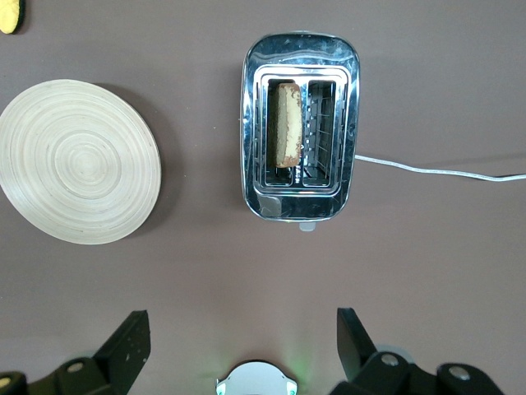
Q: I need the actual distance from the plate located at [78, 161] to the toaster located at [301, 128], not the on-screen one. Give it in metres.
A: 0.455 m
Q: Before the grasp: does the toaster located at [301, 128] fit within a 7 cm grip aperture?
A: no
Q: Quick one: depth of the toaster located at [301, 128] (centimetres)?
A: 37.4 cm
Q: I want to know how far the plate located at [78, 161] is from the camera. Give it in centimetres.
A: 59.9 cm
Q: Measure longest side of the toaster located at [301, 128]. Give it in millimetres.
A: 248 mm
